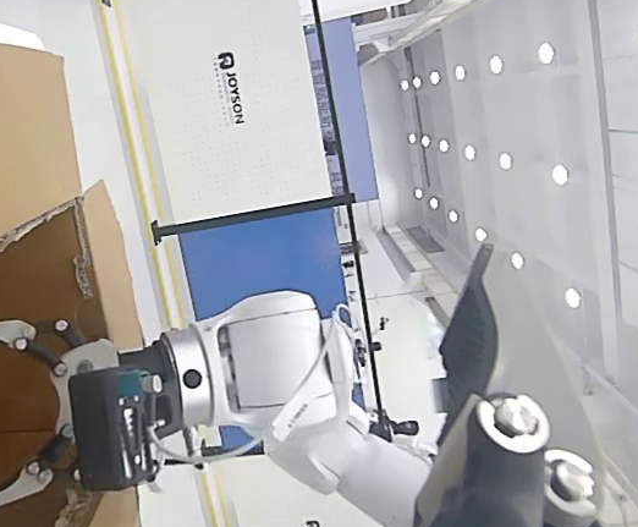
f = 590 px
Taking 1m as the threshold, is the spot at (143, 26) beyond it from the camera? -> yes
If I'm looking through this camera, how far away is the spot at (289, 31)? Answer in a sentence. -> The spot at (289, 31) sits about 3.07m away.
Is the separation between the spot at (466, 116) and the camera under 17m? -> yes
